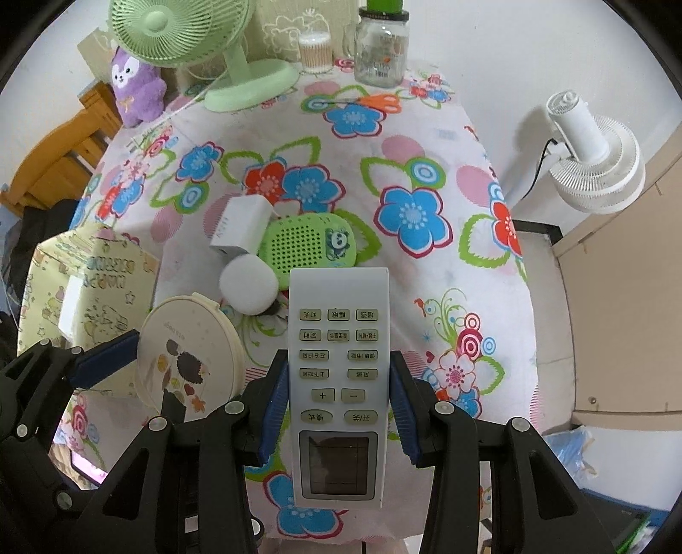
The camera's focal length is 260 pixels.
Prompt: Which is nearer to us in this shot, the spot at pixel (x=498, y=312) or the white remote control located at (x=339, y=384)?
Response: white remote control located at (x=339, y=384)

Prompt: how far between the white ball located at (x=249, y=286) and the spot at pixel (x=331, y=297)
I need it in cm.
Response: 12.0

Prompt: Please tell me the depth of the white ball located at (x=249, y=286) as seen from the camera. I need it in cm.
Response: 21.1

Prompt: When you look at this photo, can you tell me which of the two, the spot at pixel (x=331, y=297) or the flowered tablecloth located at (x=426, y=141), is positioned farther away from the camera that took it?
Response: flowered tablecloth located at (x=426, y=141)

